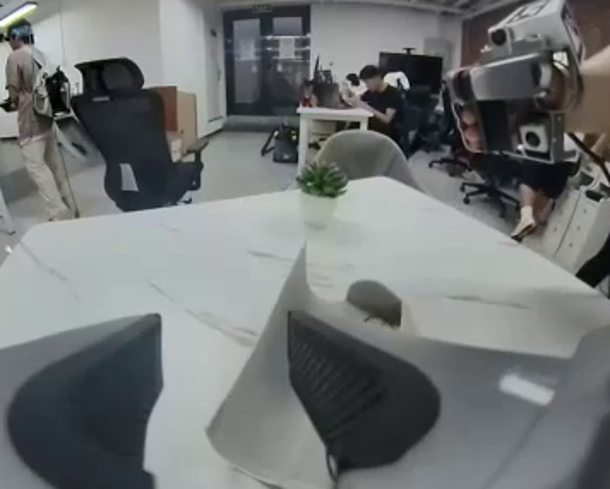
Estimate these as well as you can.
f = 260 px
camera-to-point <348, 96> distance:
2.84 m
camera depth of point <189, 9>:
2.68 m
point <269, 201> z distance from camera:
0.44 m
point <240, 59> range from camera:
4.39 m
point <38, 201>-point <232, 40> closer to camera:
Point <38, 201>
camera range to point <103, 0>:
1.79 m
